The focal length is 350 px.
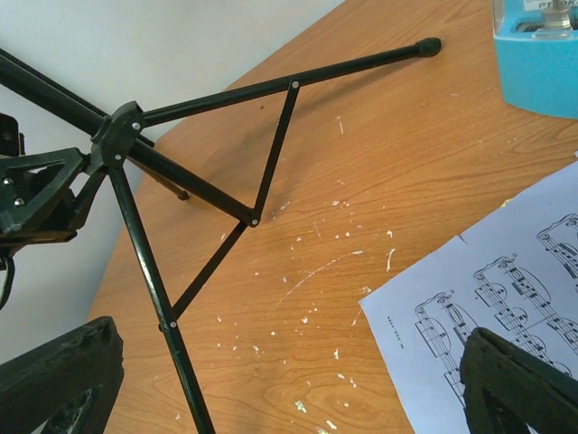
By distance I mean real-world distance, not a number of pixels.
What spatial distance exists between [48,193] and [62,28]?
57.6cm

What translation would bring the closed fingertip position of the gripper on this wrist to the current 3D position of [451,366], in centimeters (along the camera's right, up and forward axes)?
(10.3, -6.4, 12.9)

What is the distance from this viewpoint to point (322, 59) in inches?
20.57

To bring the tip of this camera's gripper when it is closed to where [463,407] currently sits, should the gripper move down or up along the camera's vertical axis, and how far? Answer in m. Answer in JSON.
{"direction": "down", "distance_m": 0.083}

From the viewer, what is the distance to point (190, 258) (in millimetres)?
535

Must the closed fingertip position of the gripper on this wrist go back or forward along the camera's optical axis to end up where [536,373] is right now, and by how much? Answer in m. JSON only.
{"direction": "back", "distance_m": 0.027}

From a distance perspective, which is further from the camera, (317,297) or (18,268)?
(18,268)

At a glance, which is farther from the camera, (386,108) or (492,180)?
(386,108)

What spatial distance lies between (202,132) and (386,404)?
62.3 centimetres

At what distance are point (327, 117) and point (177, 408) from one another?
39.1 centimetres

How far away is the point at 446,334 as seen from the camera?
235 millimetres

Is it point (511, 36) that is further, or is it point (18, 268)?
point (18, 268)

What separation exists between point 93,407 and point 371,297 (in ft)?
0.762

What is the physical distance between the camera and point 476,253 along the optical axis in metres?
0.247

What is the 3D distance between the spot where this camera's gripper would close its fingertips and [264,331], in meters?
0.281

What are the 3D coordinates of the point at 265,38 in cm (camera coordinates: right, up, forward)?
(-4.1, 32.2, 64.0)

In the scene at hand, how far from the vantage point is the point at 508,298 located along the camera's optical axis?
0.727 ft

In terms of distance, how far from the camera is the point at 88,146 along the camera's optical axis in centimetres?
88.2

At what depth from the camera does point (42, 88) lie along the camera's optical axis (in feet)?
0.934

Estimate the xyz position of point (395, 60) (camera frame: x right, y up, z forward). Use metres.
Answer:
(0.114, 0.167, 0.377)

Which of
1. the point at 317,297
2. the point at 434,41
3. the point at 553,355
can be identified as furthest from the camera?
the point at 434,41

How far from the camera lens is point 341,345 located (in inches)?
11.56

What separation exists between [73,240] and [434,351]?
0.824 m

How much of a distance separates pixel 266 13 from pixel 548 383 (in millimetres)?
659

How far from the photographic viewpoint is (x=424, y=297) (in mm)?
257

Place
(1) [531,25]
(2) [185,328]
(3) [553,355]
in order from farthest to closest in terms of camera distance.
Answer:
(2) [185,328] > (1) [531,25] > (3) [553,355]

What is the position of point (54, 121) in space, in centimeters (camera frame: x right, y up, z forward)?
(-56.0, 22.4, 83.7)
